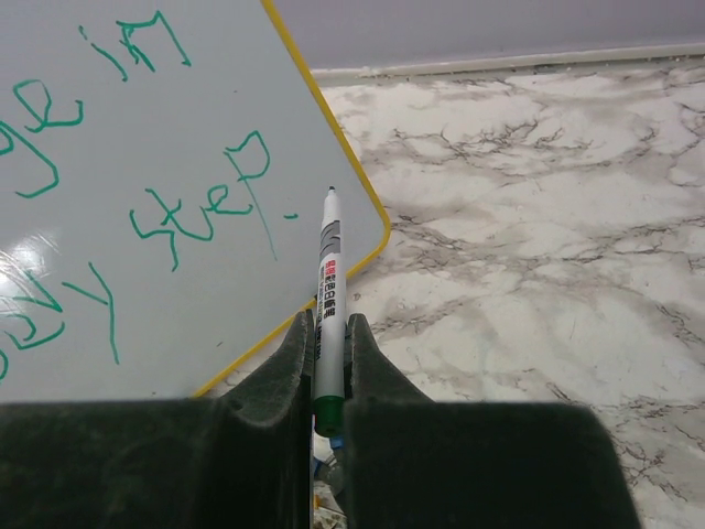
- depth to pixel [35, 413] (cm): 3.5
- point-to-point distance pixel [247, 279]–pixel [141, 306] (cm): 7.7
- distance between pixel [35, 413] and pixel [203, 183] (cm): 27.8
